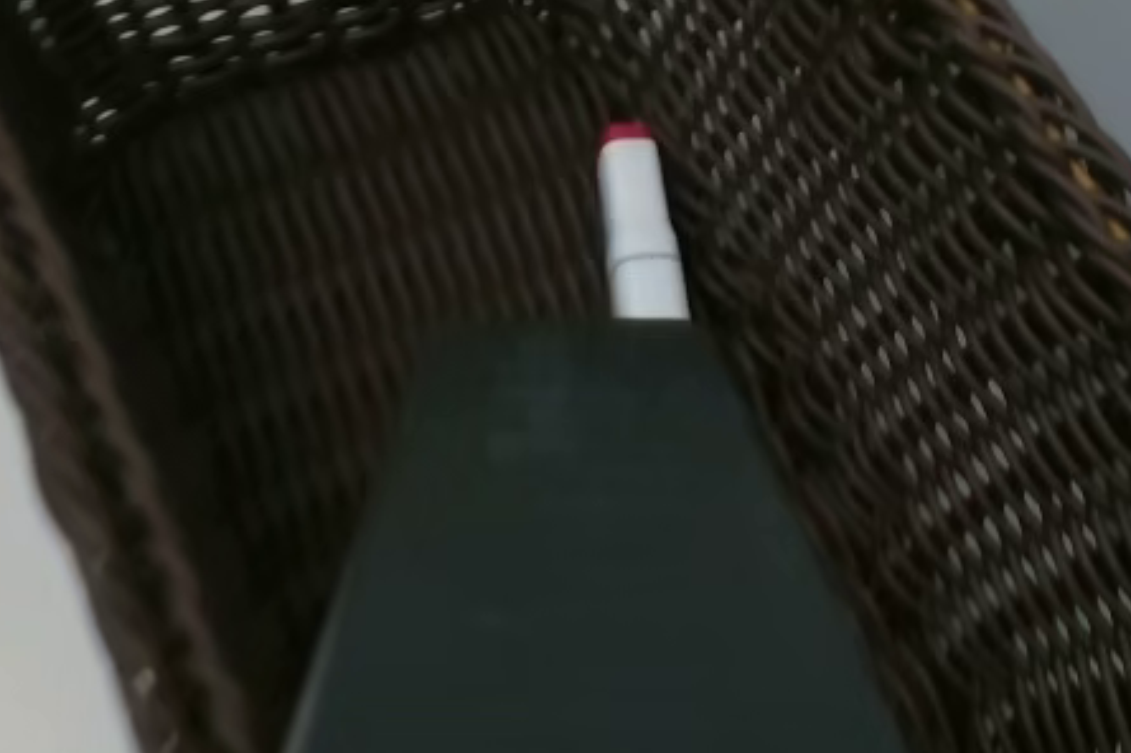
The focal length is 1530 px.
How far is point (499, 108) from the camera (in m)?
0.377
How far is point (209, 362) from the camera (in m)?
0.341
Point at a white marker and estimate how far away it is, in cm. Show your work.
Location: (644, 253)
Endpoints: (606, 227), (669, 218)
Size in the image = √((669 − 606)² + (227 − 218)²) = 64 px
True size ≈ 1.5 cm
Depth = focal length × true size ÷ size in the image = 1530 × 1.5 ÷ 64 = 35.9 cm
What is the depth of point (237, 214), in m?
0.356
